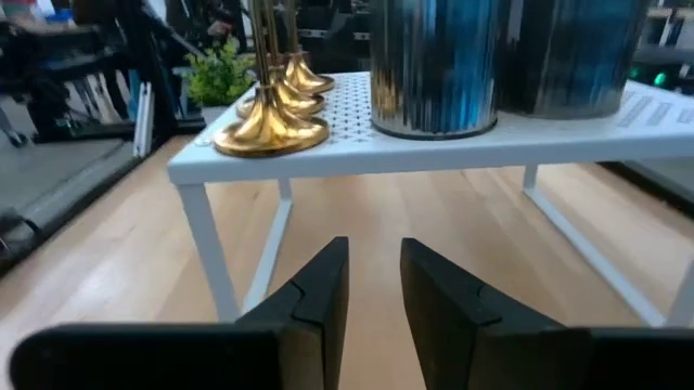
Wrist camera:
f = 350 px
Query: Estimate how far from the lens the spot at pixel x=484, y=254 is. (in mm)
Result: I'd estimate 339 millimetres.
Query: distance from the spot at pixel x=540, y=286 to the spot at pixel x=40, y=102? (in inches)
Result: The distance is about 35.9 inches.
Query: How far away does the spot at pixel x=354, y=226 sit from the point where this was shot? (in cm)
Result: Depth: 39.2 centimetres.
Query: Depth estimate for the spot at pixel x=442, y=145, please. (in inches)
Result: About 7.1 inches.
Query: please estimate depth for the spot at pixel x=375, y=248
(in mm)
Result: The depth is 356 millimetres.
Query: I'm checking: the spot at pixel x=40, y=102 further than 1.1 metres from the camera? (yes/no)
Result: no
